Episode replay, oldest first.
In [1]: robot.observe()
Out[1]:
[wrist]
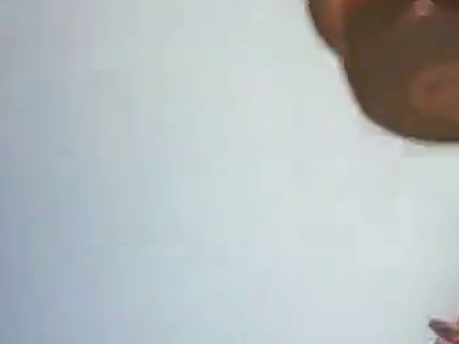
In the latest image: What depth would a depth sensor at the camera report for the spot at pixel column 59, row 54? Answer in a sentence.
Seen from the camera, the spot at pixel column 59, row 54 lies at a depth of 29.7 centimetres.
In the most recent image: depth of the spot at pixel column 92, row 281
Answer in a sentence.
In camera coordinates, the spot at pixel column 92, row 281 has a depth of 30.2 centimetres.
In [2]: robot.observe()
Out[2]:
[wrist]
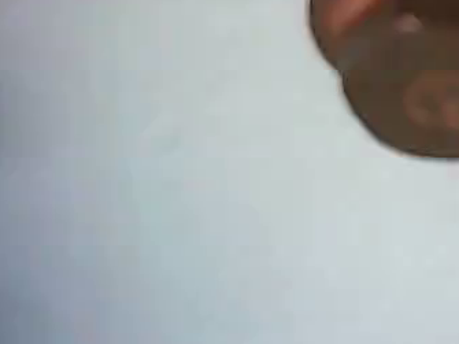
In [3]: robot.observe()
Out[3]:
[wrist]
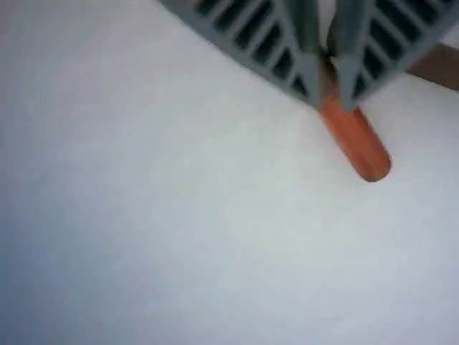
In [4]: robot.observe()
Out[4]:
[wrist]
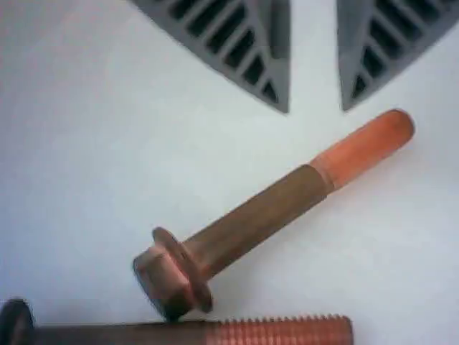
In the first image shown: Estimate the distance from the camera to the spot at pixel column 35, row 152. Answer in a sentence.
The spot at pixel column 35, row 152 has a depth from the camera of 30.2 centimetres.
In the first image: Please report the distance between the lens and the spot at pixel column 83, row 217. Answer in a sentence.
Seen from the camera, the spot at pixel column 83, row 217 lies at a depth of 30.0 centimetres.
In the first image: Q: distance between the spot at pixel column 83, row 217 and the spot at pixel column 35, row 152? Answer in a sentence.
Measured in 3D, the distance from the spot at pixel column 83, row 217 to the spot at pixel column 35, row 152 is 3.8 centimetres.
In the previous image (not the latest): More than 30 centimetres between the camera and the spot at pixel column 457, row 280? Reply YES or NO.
NO
